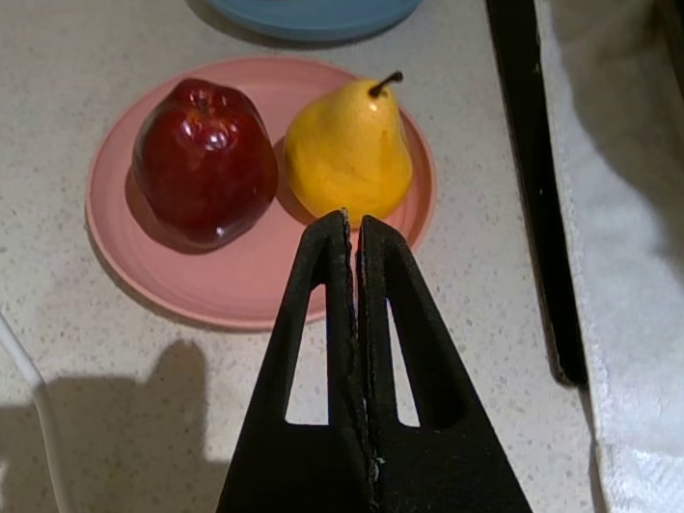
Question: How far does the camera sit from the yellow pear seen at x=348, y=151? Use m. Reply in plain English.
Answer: The distance from the camera to the yellow pear seen at x=348, y=151 is 0.313 metres.

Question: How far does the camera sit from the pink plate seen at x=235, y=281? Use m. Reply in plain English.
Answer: The distance from the camera to the pink plate seen at x=235, y=281 is 0.348 metres.

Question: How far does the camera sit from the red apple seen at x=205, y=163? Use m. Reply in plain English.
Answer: The distance from the camera to the red apple seen at x=205, y=163 is 0.299 metres.

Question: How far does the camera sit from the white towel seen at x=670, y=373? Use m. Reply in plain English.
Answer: The distance from the camera to the white towel seen at x=670, y=373 is 0.313 metres.

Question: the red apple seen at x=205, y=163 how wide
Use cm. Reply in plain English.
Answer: A gripper closing on the red apple seen at x=205, y=163 needs an opening of about 7.6 centimetres.

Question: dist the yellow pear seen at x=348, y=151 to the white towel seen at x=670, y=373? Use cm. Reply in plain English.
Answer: The distance from the yellow pear seen at x=348, y=151 to the white towel seen at x=670, y=373 is 19.6 centimetres.

